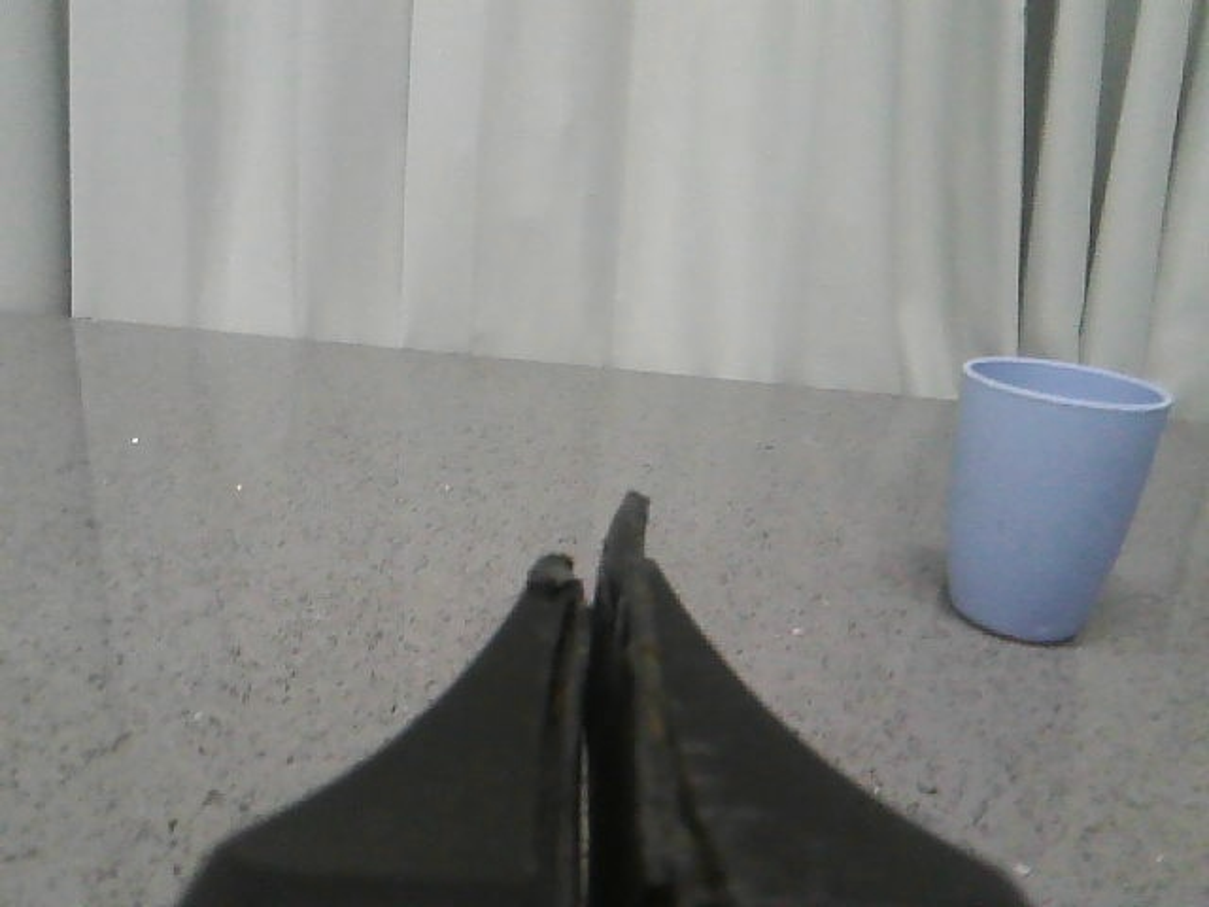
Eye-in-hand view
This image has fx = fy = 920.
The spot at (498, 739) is 0.14 m above the table.
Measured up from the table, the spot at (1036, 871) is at 0.00 m.
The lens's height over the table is 0.19 m.
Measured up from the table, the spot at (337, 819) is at 0.14 m.
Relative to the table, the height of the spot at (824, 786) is 0.14 m.
